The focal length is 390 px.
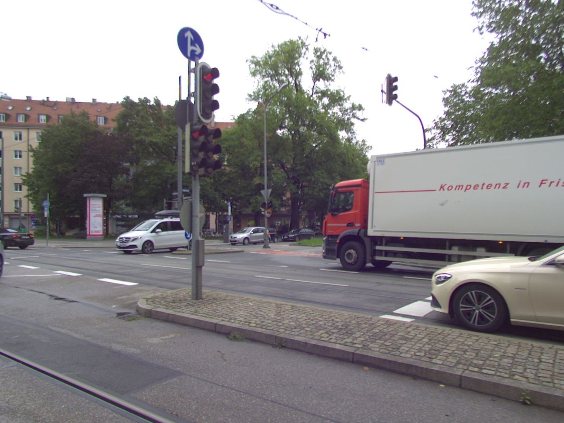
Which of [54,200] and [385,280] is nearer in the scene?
[385,280]

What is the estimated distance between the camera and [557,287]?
4783 millimetres

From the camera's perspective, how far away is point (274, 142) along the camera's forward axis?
4893cm

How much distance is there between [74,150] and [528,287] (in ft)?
162

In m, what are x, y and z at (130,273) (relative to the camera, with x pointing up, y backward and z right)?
(-1.82, -11.88, -4.57)

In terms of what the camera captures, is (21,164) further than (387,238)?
Yes

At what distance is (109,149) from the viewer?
39.8m

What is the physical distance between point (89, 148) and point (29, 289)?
35.3 meters

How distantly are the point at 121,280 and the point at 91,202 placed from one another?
29485 millimetres

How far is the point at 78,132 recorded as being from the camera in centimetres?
4547

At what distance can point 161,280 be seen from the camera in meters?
10.3

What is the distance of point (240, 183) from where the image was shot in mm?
48857

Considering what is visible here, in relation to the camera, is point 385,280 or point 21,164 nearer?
point 385,280

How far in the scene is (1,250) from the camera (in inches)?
463

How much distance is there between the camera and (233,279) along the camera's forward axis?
10499mm

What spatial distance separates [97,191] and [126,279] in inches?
1332

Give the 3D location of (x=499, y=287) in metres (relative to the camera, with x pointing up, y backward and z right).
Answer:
(-0.99, -5.22, 2.90)

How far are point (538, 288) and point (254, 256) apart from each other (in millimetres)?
15772

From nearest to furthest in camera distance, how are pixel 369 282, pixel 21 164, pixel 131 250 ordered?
pixel 369 282, pixel 131 250, pixel 21 164

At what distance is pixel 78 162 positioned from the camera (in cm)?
3978

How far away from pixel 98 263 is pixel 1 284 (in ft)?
15.8

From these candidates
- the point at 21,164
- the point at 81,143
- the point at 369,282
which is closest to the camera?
the point at 369,282

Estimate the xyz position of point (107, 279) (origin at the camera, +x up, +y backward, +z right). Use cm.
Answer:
(-179, -1068, -474)
